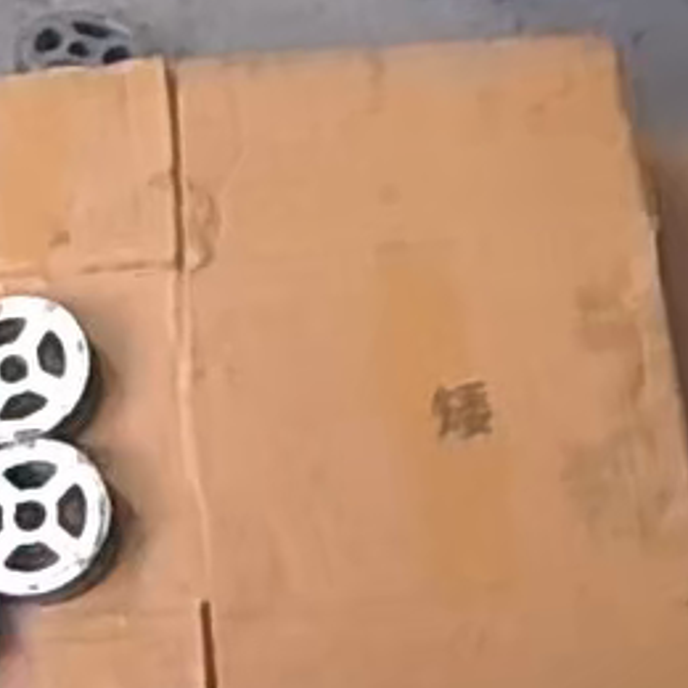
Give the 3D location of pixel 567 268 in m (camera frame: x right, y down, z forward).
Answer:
(0.118, -0.039, 0.870)

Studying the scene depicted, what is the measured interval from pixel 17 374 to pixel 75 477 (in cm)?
6.5

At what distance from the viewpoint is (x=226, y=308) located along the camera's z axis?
2.808 ft

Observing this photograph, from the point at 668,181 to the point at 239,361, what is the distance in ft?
1.044

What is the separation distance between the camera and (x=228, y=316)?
2.799 ft

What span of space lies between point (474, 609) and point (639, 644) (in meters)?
0.082

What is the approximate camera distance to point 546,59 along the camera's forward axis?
92.6cm

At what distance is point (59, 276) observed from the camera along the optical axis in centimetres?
86.1

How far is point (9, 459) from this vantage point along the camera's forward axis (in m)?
0.794

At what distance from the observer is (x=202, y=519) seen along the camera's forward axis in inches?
31.64

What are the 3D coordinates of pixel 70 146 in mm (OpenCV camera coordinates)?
(-151, -108, 892)

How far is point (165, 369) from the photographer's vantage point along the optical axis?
0.833m

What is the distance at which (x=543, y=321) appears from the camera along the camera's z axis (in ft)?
2.812

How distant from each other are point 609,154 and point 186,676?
36.9 cm

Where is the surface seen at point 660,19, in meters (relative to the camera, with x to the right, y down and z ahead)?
(0.204, -0.208, 1.078)

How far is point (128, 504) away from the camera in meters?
0.800

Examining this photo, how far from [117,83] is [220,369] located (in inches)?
7.31

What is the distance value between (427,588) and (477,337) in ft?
0.456
